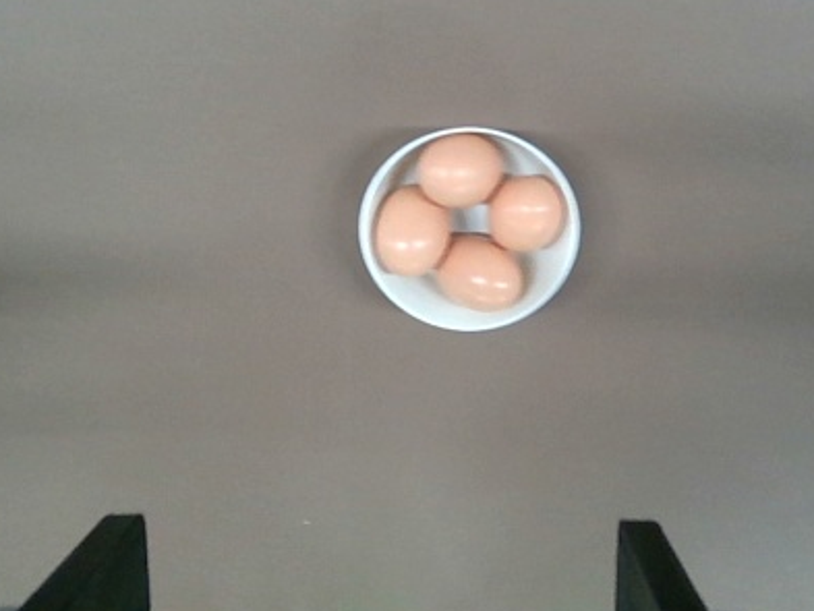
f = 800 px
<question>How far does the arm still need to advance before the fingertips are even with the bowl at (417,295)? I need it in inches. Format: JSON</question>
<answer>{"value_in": 11.9}</answer>
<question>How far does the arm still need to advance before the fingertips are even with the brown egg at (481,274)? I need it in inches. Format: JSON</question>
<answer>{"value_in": 11.2}</answer>
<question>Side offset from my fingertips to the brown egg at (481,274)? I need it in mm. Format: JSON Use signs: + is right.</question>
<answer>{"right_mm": 35}</answer>
